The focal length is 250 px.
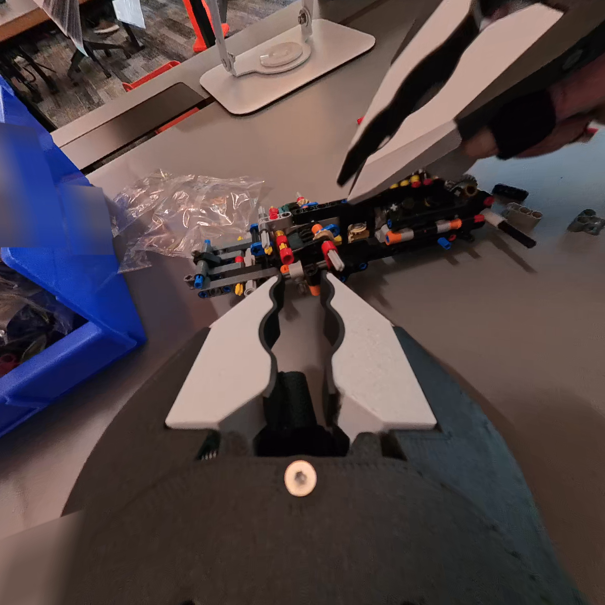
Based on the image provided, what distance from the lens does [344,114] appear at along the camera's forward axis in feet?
0.942

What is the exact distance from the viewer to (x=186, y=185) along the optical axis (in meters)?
0.273

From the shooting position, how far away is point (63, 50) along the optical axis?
3215 millimetres

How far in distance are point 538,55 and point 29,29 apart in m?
1.790

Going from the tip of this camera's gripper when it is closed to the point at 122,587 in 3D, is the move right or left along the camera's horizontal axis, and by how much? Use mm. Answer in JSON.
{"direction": "left", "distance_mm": 27}

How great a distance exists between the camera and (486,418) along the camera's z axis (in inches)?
2.51

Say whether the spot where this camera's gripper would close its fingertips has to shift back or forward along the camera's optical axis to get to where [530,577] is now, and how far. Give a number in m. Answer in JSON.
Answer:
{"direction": "back", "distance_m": 0.113}

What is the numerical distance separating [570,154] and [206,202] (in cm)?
32.0

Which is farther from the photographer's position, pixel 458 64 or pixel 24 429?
pixel 24 429

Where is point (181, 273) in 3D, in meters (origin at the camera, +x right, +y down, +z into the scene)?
(-0.107, -0.026, 0.224)

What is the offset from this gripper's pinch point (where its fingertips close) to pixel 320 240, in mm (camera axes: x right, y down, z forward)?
(11, -21, -1)

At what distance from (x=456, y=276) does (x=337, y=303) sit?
0.119 meters

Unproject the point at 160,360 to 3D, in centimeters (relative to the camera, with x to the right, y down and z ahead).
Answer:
(-10.6, 4.3, 19.0)

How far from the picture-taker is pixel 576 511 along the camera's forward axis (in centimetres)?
11.7

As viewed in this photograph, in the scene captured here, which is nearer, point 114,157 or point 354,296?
point 354,296

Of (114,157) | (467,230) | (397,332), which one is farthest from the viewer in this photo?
(114,157)

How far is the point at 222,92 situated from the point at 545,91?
1.266 feet

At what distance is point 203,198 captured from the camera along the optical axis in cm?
25.9

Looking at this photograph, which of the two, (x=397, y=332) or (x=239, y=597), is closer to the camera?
(x=239, y=597)

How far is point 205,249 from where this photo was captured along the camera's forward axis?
0.177 meters

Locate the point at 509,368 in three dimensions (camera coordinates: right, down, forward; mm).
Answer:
(120, 39, 148)

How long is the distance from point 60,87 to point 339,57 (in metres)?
4.046

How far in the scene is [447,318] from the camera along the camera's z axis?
16.7 cm

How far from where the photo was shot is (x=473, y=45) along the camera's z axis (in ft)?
0.367

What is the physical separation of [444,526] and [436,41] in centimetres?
19.1

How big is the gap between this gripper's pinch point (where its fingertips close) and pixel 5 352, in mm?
205

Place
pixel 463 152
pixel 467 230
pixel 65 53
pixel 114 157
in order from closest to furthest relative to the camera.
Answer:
pixel 463 152, pixel 467 230, pixel 114 157, pixel 65 53
